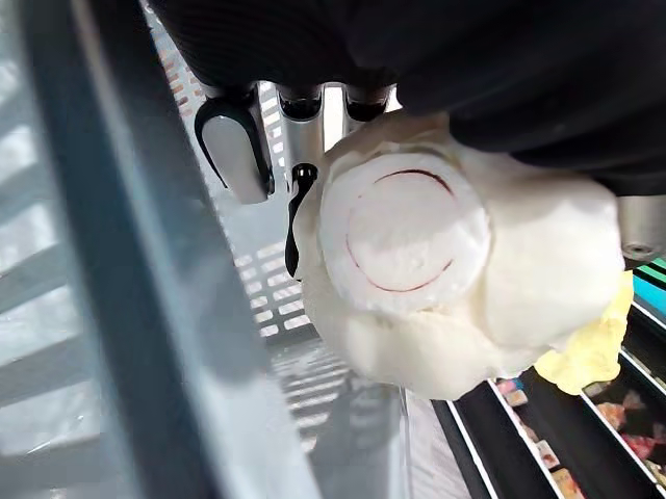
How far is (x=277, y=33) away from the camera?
0.065 meters

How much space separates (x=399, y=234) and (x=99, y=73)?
6.8 centimetres

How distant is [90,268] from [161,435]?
0.114 feet

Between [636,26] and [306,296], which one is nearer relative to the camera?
[636,26]

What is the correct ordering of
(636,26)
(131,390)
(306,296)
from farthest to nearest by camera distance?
(306,296) > (131,390) > (636,26)

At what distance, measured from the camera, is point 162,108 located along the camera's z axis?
0.221ft

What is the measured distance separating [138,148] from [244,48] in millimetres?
32

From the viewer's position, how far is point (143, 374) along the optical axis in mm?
60

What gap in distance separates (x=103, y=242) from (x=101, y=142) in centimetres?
1.9

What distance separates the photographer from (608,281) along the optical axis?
0.206ft

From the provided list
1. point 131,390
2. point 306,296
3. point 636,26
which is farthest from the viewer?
point 306,296

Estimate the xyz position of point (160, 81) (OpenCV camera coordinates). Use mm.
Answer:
(-39, -38, 68)

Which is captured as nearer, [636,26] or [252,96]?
[636,26]

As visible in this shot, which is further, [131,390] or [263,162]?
[263,162]

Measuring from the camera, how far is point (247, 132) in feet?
0.327

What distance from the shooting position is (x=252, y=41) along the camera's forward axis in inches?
2.65

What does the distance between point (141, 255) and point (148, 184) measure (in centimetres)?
1.4

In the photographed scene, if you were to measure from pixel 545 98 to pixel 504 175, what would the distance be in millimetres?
18

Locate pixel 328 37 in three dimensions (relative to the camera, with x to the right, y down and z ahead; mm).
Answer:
(-3, -46, 65)

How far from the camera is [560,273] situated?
0.063 metres

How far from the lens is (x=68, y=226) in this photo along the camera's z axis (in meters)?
0.060

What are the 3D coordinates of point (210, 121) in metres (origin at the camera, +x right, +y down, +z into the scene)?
(-0.039, -0.041, 0.094)

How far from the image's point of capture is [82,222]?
0.060m
